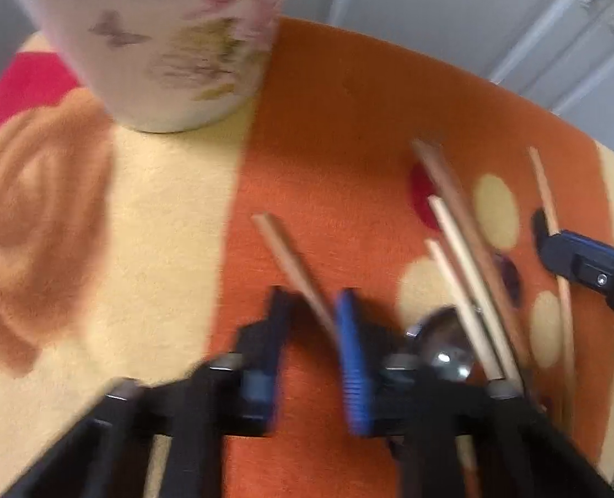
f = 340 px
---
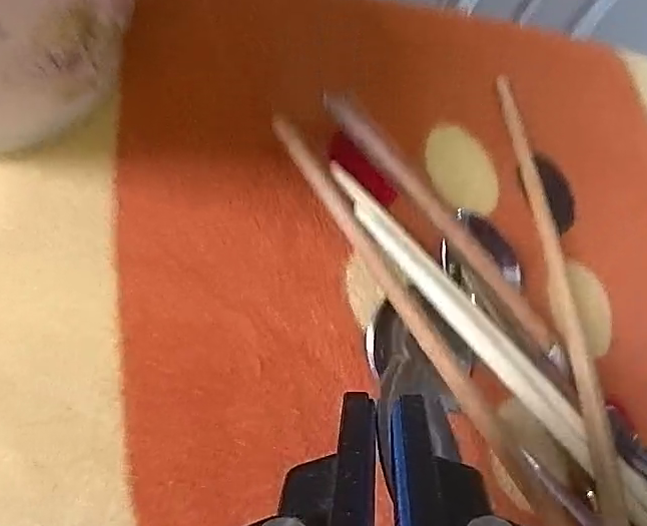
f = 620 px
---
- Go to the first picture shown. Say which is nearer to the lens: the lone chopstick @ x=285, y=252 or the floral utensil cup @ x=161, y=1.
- the floral utensil cup
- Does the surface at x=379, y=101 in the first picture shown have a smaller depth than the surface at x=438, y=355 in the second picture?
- yep
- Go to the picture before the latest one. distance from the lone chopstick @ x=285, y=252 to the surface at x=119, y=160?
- 8.6 centimetres
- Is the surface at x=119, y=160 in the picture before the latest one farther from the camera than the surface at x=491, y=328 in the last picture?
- nope
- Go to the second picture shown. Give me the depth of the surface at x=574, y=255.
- 23.8 centimetres
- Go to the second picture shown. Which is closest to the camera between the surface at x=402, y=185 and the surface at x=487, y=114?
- the surface at x=402, y=185
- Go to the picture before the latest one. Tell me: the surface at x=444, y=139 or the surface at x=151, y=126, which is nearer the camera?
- the surface at x=151, y=126
